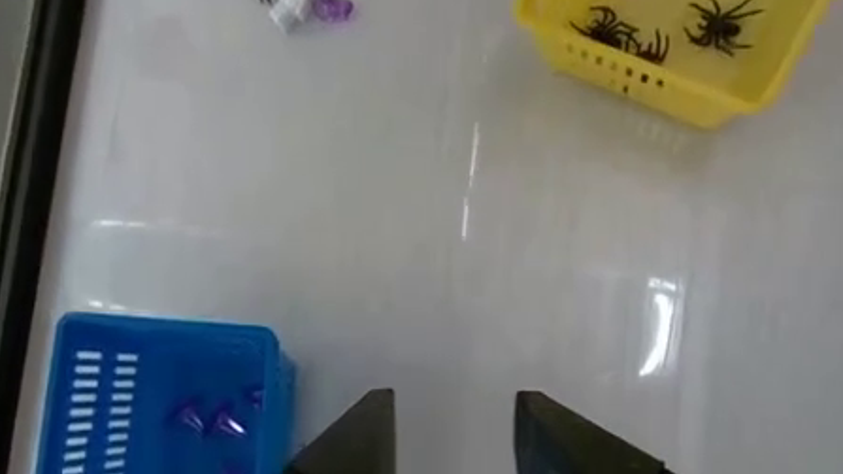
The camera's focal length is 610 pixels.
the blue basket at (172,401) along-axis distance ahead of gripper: 192 millimeters.
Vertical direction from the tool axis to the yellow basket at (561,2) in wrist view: Up.
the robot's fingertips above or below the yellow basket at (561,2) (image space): Below.
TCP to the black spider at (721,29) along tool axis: 225 millimeters.
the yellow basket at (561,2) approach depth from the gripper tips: 231 millimeters.
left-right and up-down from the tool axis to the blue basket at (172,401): Left 133 millimeters, down 101 millimeters.
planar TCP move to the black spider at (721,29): Right 144 millimeters, up 83 millimeters.
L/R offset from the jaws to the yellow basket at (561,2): Right 66 millimeters.
